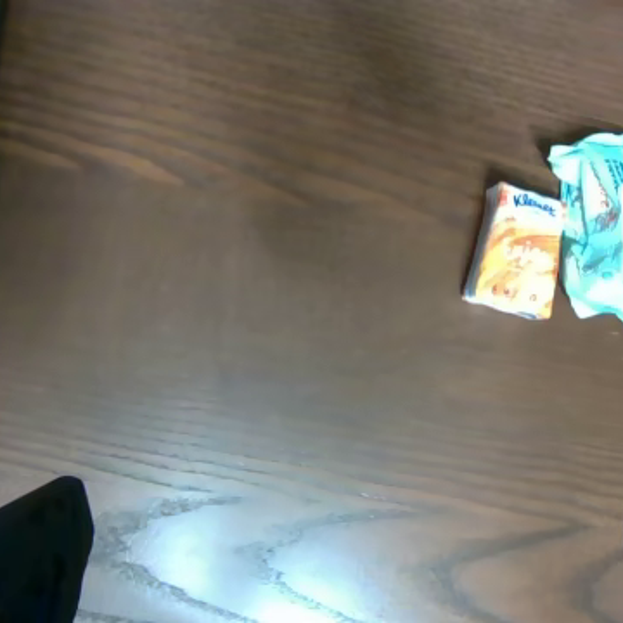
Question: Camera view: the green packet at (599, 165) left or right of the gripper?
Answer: Looks like right.

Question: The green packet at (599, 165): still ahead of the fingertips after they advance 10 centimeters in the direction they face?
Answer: yes

